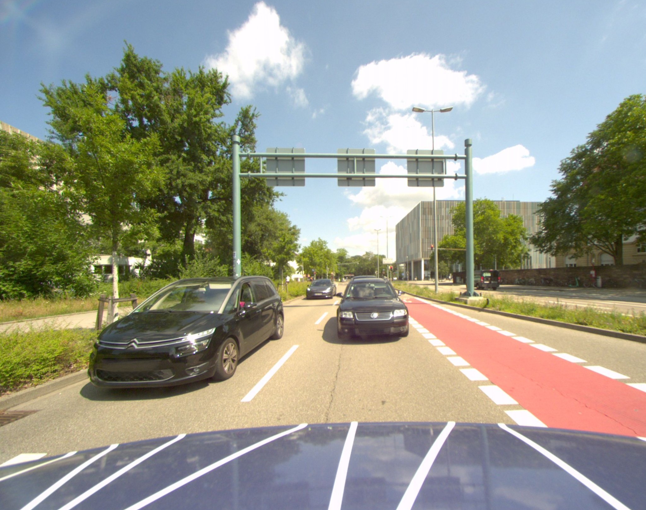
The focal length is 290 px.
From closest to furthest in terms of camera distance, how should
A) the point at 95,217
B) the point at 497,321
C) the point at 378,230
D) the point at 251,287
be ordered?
the point at 251,287, the point at 95,217, the point at 497,321, the point at 378,230

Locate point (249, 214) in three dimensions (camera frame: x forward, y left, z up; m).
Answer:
(29.19, 6.88, 3.77)

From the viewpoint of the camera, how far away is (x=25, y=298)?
13860mm

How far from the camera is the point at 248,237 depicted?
110ft

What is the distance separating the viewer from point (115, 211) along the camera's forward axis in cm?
656

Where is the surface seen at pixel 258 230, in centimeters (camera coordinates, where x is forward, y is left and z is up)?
(3566, 743, 278)

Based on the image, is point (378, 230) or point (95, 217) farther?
point (378, 230)

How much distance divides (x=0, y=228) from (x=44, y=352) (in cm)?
1442

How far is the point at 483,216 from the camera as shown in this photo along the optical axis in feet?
159

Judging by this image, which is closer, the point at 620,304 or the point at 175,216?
the point at 620,304

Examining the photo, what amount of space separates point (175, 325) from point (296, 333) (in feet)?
15.0

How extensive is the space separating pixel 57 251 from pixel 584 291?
3723 cm

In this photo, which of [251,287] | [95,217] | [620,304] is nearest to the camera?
[251,287]

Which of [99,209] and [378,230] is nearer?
[99,209]

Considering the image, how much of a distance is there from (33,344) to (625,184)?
32.9 metres

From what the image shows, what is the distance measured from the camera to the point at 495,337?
659 centimetres

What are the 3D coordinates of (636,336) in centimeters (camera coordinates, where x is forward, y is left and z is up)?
(518, -657, -169)

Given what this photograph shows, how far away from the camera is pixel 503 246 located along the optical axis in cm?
4788

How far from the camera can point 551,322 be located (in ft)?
23.8

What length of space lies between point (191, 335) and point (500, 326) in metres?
7.94

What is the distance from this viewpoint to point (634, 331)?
16.7 ft

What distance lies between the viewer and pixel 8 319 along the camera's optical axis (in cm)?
1054

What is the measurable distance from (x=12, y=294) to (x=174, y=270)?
1089 cm
